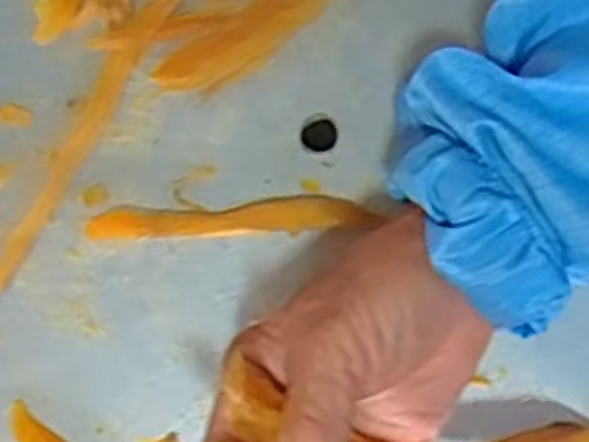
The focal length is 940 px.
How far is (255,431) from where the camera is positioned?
0.953ft

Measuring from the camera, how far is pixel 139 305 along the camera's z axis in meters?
0.372

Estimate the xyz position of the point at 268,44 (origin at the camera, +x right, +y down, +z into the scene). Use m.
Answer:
(-0.010, -0.070, 0.373)

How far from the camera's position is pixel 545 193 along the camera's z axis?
294 mm

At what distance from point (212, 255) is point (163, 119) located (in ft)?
0.189

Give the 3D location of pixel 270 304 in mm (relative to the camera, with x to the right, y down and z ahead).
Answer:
(-9, 32, 368)

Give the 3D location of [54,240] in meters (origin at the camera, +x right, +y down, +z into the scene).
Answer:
(-0.093, 0.007, 0.376)

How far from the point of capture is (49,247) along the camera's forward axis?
376 mm

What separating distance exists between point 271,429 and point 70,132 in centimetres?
15.7

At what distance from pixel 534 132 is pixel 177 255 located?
0.147m

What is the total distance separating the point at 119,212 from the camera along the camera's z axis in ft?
1.202

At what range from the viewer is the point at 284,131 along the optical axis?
378mm

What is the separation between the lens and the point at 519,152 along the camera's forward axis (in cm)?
29.4

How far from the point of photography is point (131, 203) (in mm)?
378

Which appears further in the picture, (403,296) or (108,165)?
(108,165)

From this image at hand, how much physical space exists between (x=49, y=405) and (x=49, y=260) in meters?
0.055

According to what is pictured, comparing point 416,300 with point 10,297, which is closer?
point 416,300

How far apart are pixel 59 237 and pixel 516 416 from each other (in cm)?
18.9

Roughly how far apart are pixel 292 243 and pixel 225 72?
0.073 m

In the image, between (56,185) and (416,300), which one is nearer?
(416,300)

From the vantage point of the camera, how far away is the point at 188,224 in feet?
1.208
